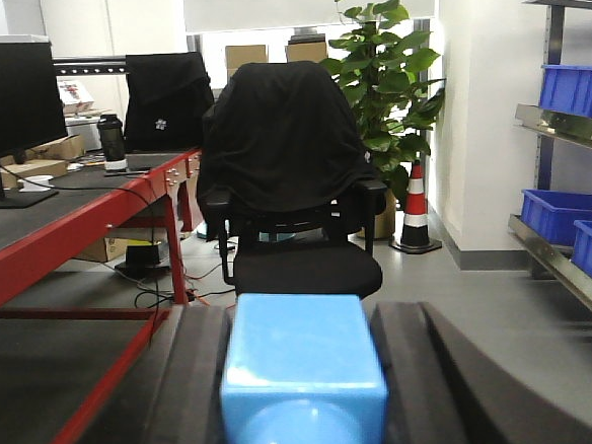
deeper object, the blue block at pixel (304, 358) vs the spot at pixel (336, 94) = spot at pixel (336, 94)
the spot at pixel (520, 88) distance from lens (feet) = 7.4
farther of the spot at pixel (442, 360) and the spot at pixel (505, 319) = spot at pixel (505, 319)
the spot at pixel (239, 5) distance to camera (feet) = 10.5
